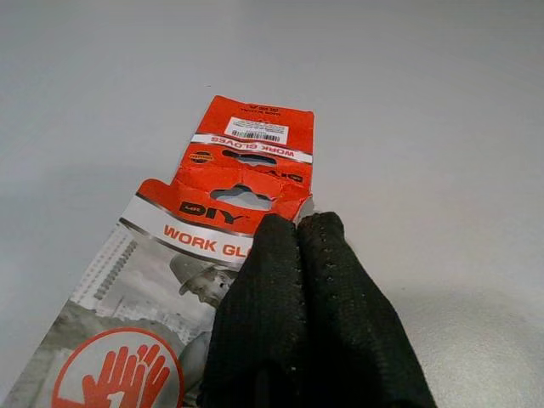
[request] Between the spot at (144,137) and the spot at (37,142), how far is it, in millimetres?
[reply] Approximately 43mm.
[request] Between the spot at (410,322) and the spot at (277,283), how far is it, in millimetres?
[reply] Approximately 53mm.
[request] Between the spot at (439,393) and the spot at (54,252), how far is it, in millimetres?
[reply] Approximately 114mm.
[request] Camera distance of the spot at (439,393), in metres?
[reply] Approximately 0.084m.
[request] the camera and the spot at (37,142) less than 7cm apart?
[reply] No.
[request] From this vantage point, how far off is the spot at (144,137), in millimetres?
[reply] Approximately 146mm.
